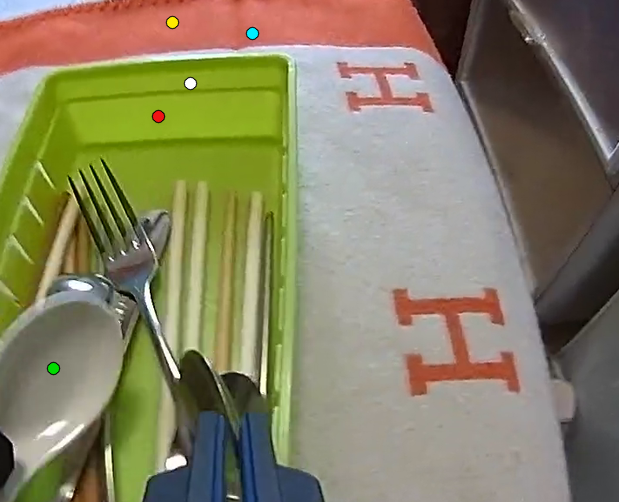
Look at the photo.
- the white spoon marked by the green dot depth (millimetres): 159
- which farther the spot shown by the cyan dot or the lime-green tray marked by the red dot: spot shown by the cyan dot
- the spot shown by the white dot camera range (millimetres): 231
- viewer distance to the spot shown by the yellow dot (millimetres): 320
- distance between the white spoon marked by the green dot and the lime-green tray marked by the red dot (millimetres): 134
